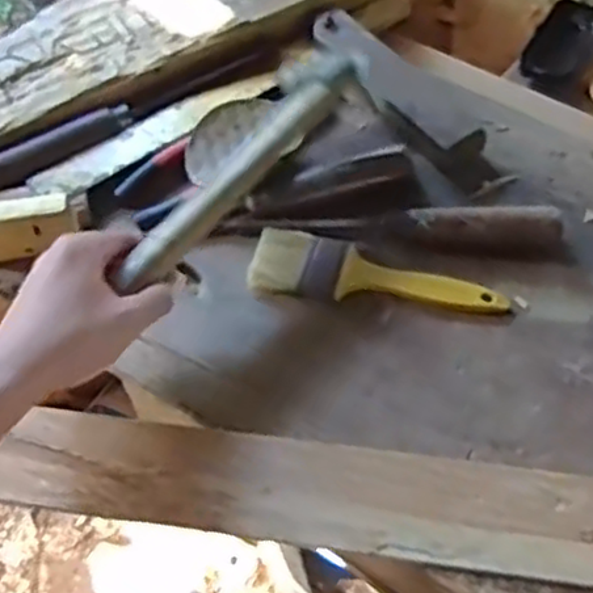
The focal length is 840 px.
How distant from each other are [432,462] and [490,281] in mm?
135

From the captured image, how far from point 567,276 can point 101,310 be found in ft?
1.028

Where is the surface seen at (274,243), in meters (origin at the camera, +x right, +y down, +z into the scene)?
(-0.015, -0.039, 0.604)

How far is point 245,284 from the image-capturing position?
1.983 ft

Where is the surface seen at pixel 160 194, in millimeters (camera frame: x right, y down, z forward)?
(-105, -79, 645)

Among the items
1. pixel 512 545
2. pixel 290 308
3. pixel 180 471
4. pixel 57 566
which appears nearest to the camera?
pixel 512 545

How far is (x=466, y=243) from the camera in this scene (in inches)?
22.93

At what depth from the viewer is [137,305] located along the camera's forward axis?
50.8 cm

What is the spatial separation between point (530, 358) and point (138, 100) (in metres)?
0.371

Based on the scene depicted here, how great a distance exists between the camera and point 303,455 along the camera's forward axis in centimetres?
53.2

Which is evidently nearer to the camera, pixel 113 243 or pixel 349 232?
pixel 113 243

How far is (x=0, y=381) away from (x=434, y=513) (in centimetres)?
25.8

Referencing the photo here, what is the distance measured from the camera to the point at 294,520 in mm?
515

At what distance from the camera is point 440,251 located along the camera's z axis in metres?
0.585

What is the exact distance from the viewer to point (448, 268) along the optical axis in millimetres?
583

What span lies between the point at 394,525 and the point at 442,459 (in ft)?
0.170

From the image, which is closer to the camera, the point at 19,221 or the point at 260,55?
the point at 19,221

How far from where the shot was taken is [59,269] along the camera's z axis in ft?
1.641

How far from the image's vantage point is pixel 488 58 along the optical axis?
97.6 centimetres

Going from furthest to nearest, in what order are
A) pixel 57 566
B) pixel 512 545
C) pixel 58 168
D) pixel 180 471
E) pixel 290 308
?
pixel 57 566, pixel 58 168, pixel 290 308, pixel 180 471, pixel 512 545

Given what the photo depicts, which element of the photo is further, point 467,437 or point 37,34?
point 37,34

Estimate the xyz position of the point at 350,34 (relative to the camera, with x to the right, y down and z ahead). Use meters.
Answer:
(0.046, -0.221, 0.690)

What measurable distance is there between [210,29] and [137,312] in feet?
0.990
